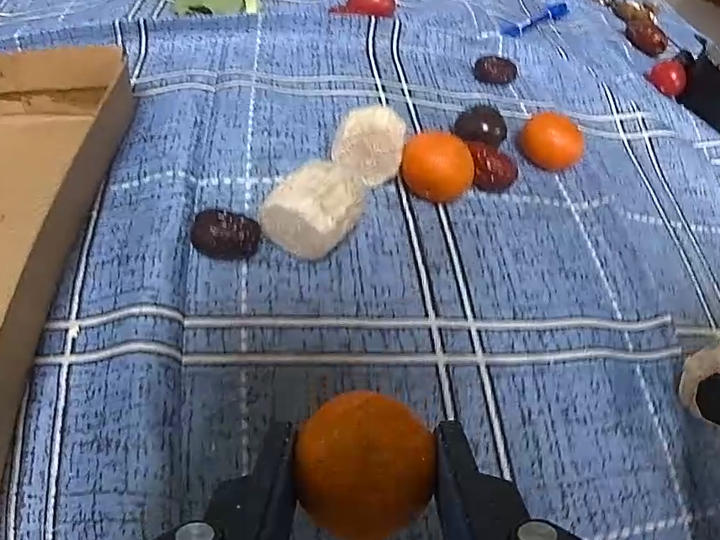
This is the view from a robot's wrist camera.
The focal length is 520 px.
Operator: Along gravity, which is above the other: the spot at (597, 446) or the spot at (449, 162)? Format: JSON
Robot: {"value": "spot at (449, 162)"}
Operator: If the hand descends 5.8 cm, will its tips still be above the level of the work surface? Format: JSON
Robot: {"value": false}
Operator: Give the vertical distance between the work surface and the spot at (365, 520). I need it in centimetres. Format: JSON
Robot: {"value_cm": 5.1}
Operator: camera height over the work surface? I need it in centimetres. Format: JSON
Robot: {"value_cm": 16.0}
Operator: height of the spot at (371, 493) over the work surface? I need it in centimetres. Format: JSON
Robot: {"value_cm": 5.5}
